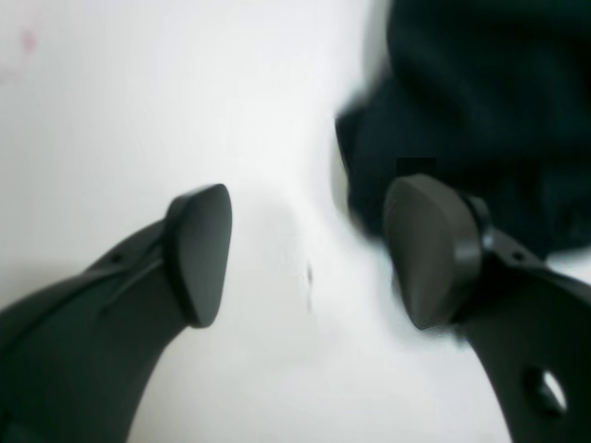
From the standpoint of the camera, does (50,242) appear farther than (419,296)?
Yes

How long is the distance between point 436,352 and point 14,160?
317mm

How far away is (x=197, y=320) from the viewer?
0.302ft

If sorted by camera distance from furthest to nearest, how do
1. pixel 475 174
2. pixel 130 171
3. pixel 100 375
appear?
pixel 130 171 > pixel 475 174 > pixel 100 375

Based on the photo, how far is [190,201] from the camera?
0.293ft

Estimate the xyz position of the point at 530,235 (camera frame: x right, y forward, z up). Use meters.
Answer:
(0.127, 0.170, -0.008)

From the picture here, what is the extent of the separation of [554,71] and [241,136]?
0.20 metres

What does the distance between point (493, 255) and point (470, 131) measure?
131mm

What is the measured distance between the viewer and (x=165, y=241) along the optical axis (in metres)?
0.08

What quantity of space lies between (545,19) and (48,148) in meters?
0.34

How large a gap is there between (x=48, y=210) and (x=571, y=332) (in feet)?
0.94

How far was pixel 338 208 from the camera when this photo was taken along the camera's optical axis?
0.22 m

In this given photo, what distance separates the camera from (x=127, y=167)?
249 millimetres

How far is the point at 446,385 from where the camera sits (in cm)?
17.6

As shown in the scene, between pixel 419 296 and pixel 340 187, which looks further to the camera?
pixel 340 187

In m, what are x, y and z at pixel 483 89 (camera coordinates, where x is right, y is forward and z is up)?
(0.107, 0.182, 0.075)

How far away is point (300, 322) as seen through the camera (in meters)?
0.20

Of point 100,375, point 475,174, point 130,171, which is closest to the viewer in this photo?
point 100,375

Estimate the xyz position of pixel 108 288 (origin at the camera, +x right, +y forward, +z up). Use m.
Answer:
(-0.037, 0.070, -0.013)

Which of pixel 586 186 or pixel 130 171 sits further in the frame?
pixel 130 171

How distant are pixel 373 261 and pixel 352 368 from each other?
0.06m

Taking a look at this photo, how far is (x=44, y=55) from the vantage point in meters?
0.30

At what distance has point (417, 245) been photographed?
88 mm
